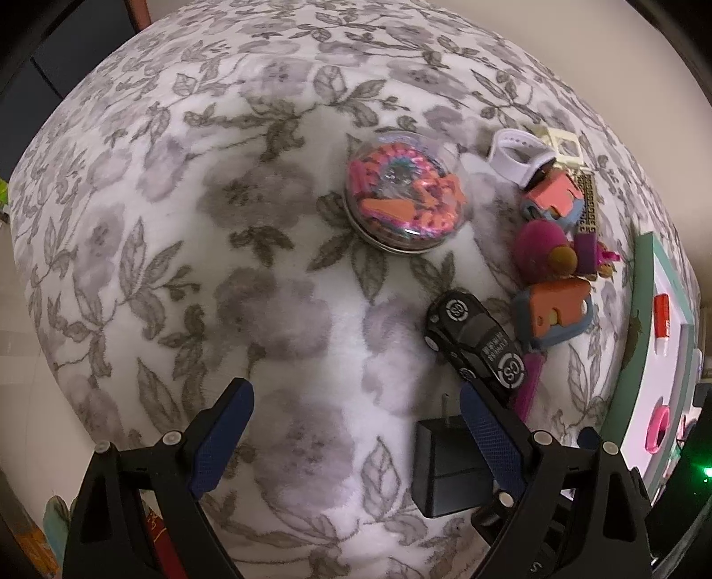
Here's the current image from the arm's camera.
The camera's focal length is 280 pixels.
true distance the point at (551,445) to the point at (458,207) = 4.8 in
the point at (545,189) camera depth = 6.2 in
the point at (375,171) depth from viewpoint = 5.3 in
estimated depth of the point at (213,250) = 5.6 in
